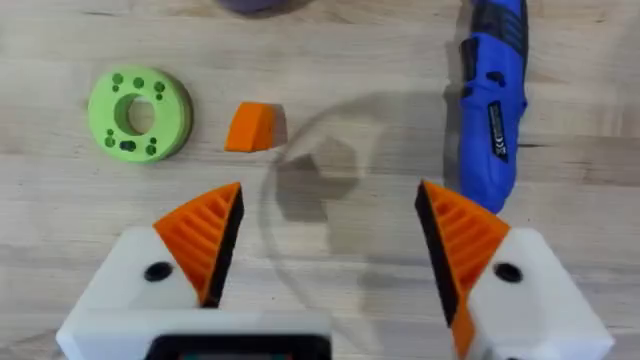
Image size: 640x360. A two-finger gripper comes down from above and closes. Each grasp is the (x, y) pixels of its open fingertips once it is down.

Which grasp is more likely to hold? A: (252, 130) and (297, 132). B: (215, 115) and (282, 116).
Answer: B

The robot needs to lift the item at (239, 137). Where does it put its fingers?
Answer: [[222, 125], [275, 126]]

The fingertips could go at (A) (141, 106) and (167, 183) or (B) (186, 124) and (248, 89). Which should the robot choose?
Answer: A

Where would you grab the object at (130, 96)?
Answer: [[145, 111], [149, 57]]

